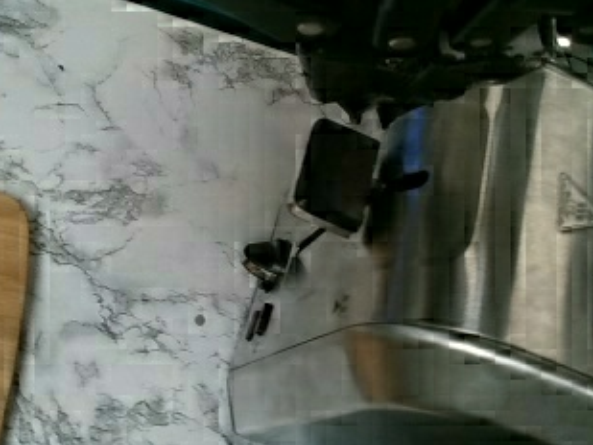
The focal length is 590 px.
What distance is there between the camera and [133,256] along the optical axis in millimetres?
326

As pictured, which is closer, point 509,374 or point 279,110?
point 509,374

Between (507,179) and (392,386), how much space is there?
7.6cm

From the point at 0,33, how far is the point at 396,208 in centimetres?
27.1

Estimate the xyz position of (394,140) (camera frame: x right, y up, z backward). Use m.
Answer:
(0.037, 0.031, -0.224)

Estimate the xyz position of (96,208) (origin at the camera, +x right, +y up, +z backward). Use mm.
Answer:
(-112, 8, -327)

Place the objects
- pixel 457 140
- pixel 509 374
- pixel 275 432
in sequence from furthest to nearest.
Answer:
pixel 275 432, pixel 457 140, pixel 509 374

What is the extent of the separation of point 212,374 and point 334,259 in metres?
0.133

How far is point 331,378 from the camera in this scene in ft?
0.660

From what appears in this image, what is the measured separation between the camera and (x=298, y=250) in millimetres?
274

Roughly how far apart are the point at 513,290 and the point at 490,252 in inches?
0.51

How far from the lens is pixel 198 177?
35.8 centimetres

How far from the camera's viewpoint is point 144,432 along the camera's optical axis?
297 millimetres

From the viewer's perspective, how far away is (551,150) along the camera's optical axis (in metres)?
0.202

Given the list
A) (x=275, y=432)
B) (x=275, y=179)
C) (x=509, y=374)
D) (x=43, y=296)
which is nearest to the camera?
(x=509, y=374)

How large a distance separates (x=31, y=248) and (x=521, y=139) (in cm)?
24.2

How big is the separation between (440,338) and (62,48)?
0.292m

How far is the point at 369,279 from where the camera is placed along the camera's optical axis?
196mm

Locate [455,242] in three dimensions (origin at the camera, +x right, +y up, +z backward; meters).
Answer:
(0.049, -0.006, -0.186)

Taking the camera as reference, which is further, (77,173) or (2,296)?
(77,173)

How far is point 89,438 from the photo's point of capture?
28.6cm

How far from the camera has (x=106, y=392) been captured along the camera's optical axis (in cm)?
29.6

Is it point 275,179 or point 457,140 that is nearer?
point 457,140
